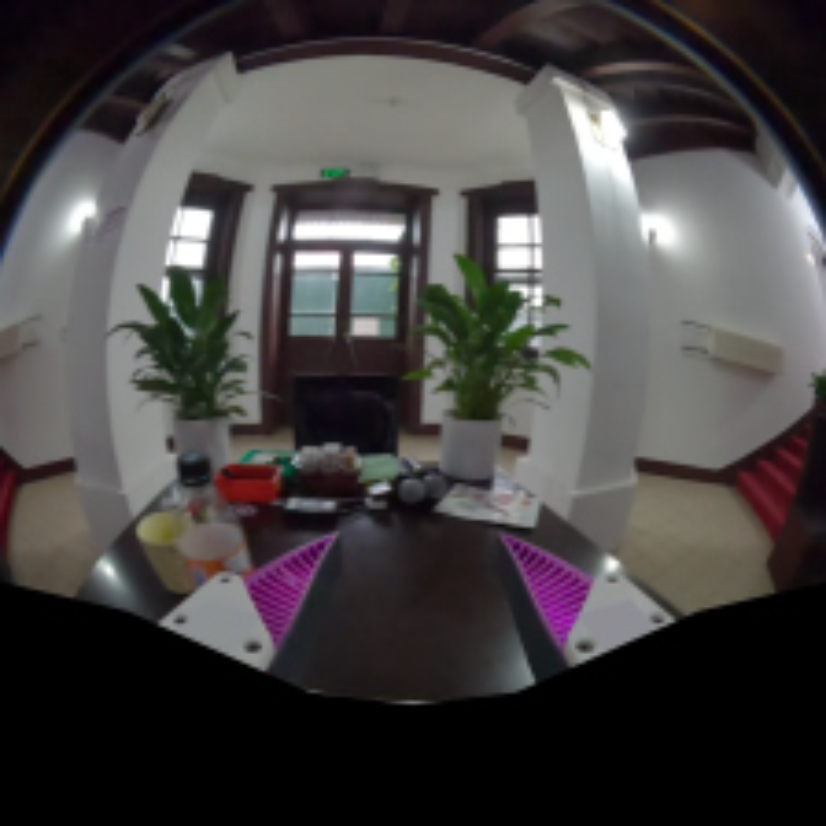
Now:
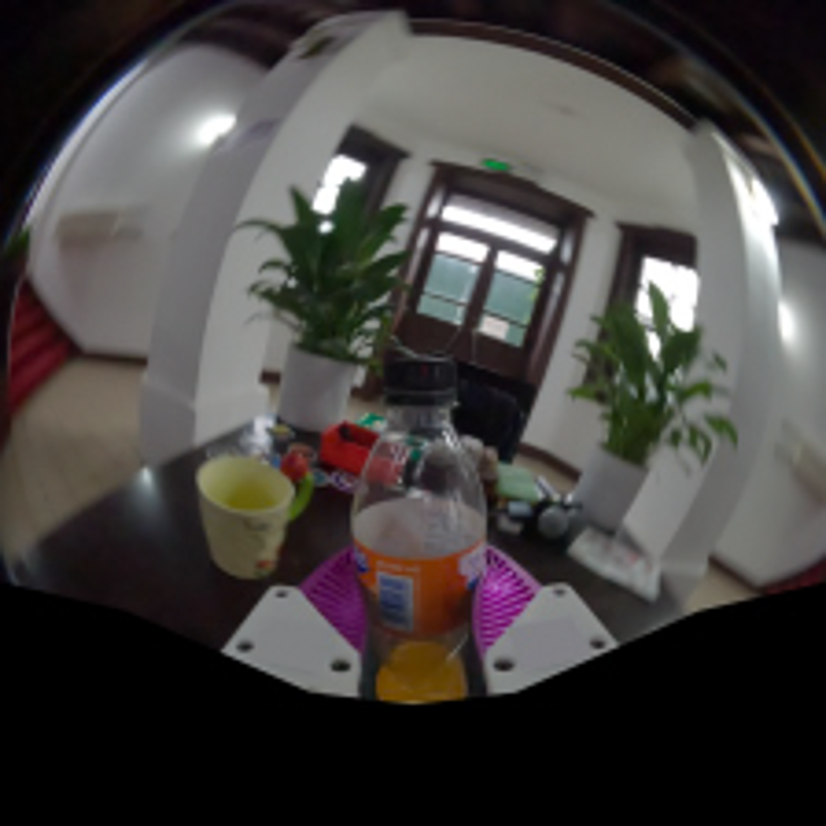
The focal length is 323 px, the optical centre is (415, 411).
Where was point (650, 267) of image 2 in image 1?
[504, 224]
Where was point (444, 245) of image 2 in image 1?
[300, 263]
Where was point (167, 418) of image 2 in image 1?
[107, 509]
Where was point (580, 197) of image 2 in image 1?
[421, 178]
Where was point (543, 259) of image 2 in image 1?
[396, 248]
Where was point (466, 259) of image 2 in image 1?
[323, 271]
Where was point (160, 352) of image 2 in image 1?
[82, 451]
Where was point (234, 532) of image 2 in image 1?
[168, 559]
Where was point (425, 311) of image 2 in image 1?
[298, 332]
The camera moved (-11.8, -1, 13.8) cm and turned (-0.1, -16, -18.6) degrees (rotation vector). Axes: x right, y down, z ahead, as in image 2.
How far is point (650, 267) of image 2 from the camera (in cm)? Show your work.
In image 1: (504, 224)
Lens distortion: too large to triangulate
Depth by eye ≈ 254.8 cm
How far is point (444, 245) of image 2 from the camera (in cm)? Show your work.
In image 1: (300, 263)
Lens distortion: too large to triangulate
Depth by eye ≈ 334.0 cm
